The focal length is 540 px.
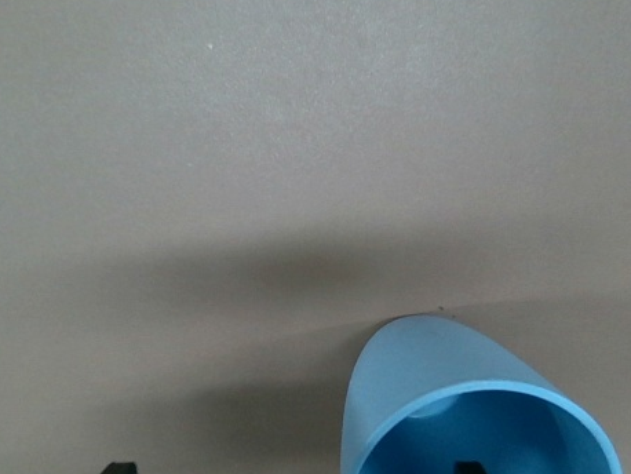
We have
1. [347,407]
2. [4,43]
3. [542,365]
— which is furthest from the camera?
[542,365]

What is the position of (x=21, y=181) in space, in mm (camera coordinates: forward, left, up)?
(223, 121, 23)

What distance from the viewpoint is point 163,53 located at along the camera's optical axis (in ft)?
0.71

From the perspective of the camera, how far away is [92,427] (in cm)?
24.1

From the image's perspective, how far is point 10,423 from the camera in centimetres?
24.0

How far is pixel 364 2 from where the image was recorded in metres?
0.21

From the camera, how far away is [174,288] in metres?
0.23

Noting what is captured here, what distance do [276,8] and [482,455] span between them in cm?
19.8

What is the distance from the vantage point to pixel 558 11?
214 mm

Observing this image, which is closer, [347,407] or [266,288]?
[347,407]

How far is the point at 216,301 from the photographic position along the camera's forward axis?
232 mm

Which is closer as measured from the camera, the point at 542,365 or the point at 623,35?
the point at 623,35

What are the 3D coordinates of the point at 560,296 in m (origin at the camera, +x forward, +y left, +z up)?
(0.233, -0.109, -0.027)

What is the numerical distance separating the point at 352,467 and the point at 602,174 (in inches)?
6.48

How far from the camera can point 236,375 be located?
23.7cm

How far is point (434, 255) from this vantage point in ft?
0.75

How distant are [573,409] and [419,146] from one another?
0.12m

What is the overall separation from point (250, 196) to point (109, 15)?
0.285ft

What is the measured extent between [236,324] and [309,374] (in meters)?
0.04

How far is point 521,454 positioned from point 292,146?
15.2 cm

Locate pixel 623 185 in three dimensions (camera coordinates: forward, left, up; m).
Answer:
(0.225, -0.131, 0.022)

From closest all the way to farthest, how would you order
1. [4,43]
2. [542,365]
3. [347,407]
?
[347,407] → [4,43] → [542,365]
